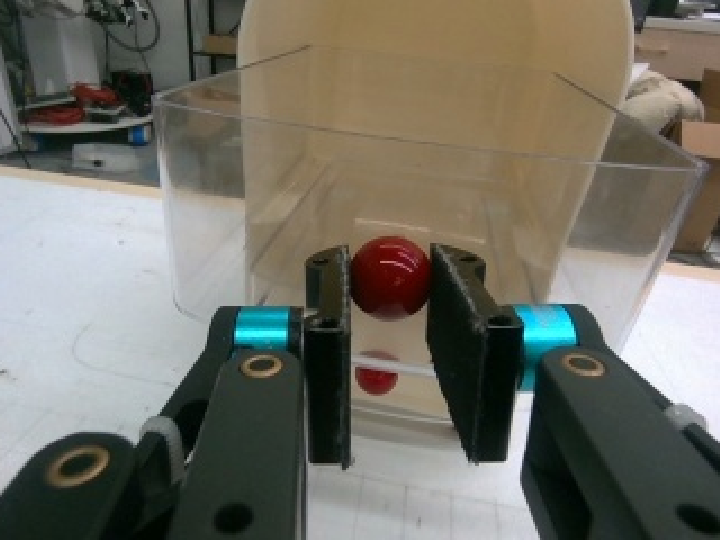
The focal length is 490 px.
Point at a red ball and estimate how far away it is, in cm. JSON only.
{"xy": [388, 277], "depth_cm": 10.9}
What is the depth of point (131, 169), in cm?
217.8
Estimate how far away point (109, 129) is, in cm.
230.3
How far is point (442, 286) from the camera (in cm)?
10.1
